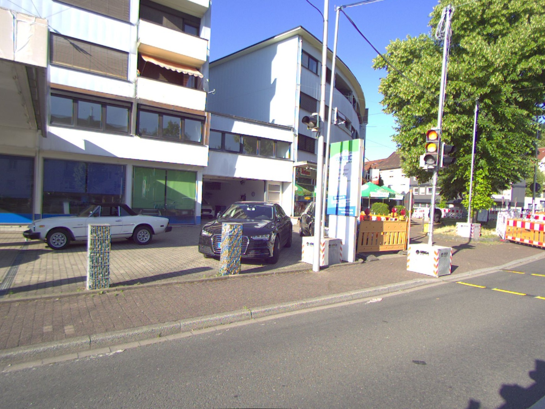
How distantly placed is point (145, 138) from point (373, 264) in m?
12.1

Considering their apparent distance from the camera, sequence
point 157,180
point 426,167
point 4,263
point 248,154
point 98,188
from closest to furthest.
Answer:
1. point 4,263
2. point 426,167
3. point 98,188
4. point 157,180
5. point 248,154

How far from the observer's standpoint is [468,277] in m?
7.62

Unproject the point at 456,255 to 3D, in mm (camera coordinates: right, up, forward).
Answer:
(5661, -1522, 10635)

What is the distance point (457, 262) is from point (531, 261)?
8.95 ft

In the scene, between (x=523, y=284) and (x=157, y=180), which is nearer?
(x=523, y=284)

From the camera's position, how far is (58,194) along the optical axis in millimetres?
14376

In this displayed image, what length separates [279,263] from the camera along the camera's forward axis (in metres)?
7.88

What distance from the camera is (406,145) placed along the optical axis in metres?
17.5

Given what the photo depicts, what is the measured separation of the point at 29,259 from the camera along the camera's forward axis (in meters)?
7.24

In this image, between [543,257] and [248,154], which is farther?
[248,154]

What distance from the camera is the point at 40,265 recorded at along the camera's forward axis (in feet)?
21.8

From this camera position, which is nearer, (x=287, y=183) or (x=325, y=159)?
(x=325, y=159)

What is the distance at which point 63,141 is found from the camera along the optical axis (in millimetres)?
13818

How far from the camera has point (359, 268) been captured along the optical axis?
773 cm

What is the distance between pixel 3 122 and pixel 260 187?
1454 centimetres

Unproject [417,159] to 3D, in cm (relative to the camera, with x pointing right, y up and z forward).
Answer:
(347, 105, 827)

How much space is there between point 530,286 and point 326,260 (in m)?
4.01

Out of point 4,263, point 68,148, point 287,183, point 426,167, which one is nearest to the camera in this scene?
point 4,263

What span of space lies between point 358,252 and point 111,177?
1199 centimetres

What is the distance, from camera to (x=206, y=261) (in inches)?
302

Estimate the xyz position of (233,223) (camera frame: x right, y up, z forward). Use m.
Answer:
(-0.75, -0.35, 6.44)

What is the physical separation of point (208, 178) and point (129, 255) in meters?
16.7
